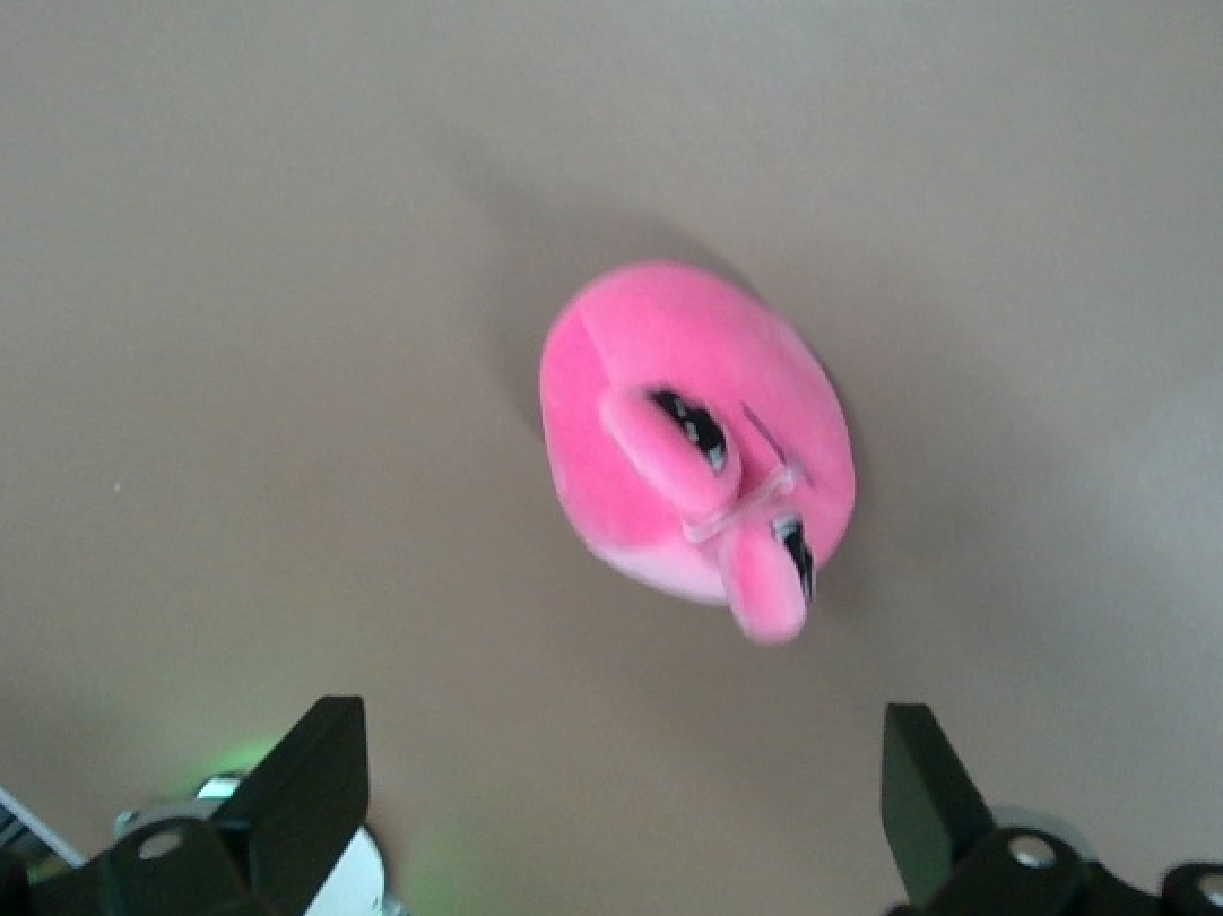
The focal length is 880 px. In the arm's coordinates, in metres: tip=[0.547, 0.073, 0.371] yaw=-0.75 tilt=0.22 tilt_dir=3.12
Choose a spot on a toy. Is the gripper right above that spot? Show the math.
Toy: at (692, 435)
Going straight down, the gripper lands at: (732, 475)
Gap right in the picture ≈ -0.015 m
Gap up in the picture ≈ 0.016 m
Picture right, in the arm's axes = (cos(yaw), sin(yaw)) = (cos(-0.75), sin(-0.75)) = (0.732, -0.682)
Picture up, in the arm's axes = (-sin(yaw), cos(yaw)) = (0.682, 0.732)
Move = gap right × picture right + gap up × picture up = -0.015 × (0.732, -0.682) + 0.016 × (0.682, 0.732) = (0.000, 0.022) m
New position = tip + move = (0.547, 0.073) + (0.000, 0.022) = (0.547, 0.095) m
Length of the move = √(0.000² + 0.022²) = 0.022 m
Lined up (within 0.02 m)? 0.022 ≥ 0.02, so no
